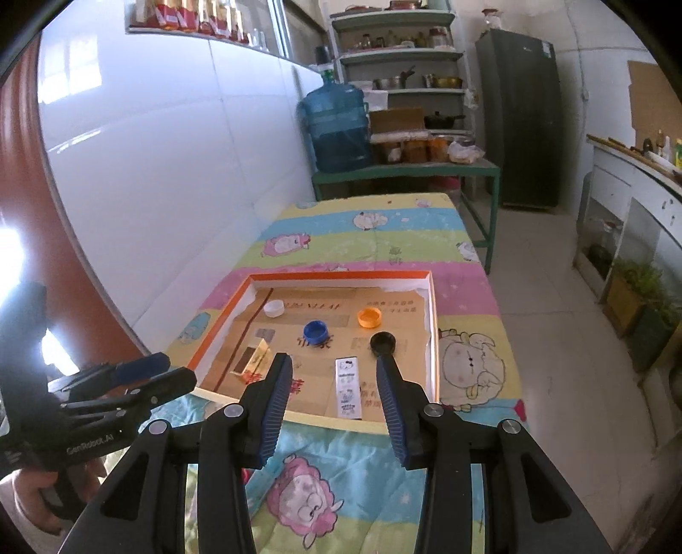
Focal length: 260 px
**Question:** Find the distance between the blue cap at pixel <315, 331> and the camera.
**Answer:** 335 millimetres

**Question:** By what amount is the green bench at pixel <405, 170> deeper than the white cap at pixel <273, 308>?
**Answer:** 580 millimetres

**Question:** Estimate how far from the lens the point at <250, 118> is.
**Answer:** 591 millimetres

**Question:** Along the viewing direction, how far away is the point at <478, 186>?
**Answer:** 1968 millimetres

